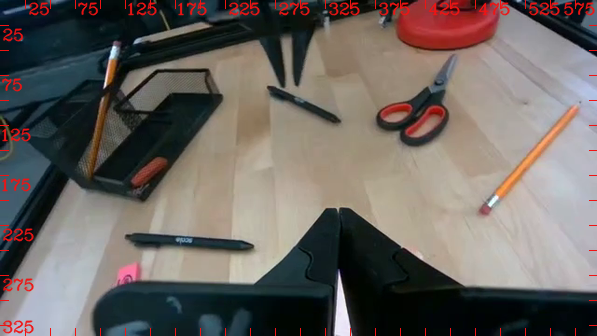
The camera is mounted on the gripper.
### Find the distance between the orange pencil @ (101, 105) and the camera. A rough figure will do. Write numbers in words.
Fourteen inches

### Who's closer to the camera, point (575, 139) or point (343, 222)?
Point (343, 222)

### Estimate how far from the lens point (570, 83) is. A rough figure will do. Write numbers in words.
Fourteen inches

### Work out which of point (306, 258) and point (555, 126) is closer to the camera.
Point (306, 258)

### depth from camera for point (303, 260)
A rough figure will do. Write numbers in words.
Three inches

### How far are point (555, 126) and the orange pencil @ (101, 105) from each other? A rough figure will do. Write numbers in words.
Twenty inches

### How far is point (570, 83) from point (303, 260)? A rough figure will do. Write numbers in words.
Eighteen inches

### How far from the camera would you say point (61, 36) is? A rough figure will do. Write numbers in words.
One hundred thirteen inches

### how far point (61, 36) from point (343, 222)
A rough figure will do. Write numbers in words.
One hundred fifty-two inches

